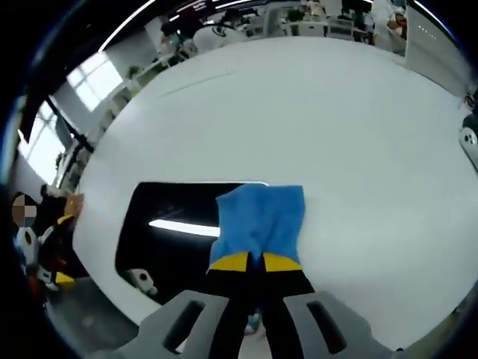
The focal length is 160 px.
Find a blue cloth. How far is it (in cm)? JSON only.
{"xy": [261, 217], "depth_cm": 11.1}
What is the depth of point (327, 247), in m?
0.122
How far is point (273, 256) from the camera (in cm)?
9.6
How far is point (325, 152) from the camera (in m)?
0.172
